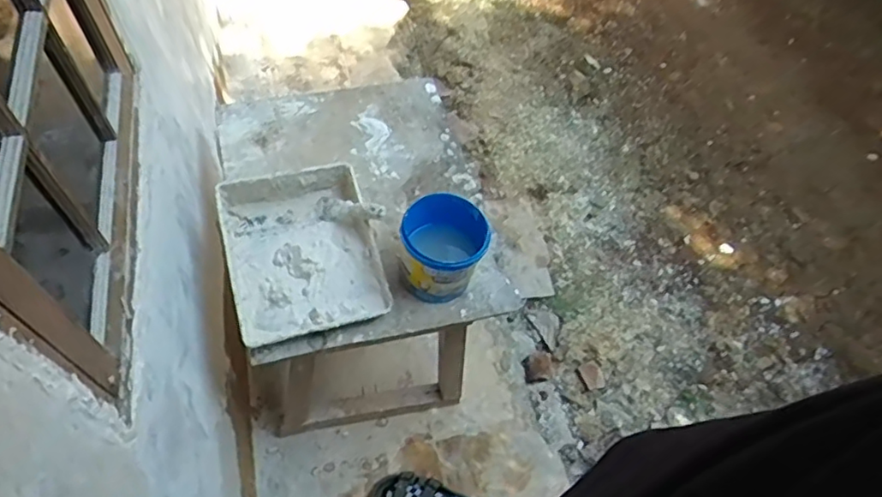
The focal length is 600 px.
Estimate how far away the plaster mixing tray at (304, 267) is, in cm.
120.5
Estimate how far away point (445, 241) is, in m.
1.103
